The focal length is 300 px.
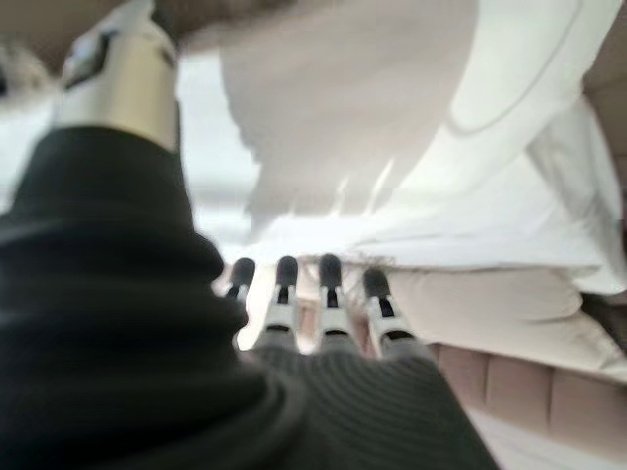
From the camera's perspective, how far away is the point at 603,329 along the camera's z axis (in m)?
0.793

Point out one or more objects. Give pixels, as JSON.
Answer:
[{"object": "hanging cloth", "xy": [392, 128]}]

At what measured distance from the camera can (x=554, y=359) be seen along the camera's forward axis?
83.0cm

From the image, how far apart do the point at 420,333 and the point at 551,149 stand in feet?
2.613

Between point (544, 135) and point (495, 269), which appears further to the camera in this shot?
point (495, 269)

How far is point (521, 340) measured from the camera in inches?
33.16

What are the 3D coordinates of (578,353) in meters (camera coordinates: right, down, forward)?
(0.737, 0.364, 0.789)

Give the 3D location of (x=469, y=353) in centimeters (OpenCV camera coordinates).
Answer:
(62.5, 49.5, 107.9)

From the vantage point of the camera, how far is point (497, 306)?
2.722 ft

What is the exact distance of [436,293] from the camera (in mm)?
952

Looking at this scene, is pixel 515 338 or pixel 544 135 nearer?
pixel 544 135

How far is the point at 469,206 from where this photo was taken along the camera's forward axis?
0.576 m

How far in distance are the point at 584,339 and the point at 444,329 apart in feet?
1.086

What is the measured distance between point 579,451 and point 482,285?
0.509 metres

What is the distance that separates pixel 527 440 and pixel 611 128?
0.937 metres

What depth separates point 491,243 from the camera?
68.5 cm

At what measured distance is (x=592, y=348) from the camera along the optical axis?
2.553ft

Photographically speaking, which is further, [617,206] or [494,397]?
[494,397]
